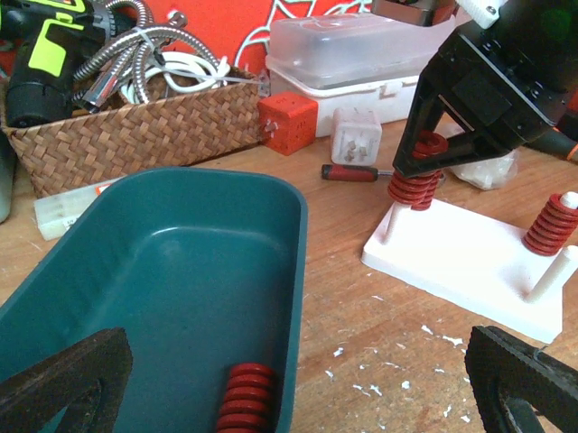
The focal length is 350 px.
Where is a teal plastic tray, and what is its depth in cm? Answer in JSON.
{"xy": [185, 257], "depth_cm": 31.0}
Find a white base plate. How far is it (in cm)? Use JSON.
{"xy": [458, 254], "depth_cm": 31.5}
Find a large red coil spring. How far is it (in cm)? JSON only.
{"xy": [414, 191], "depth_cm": 26.5}
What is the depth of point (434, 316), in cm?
28.0
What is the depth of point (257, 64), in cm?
59.4
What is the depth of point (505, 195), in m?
0.422
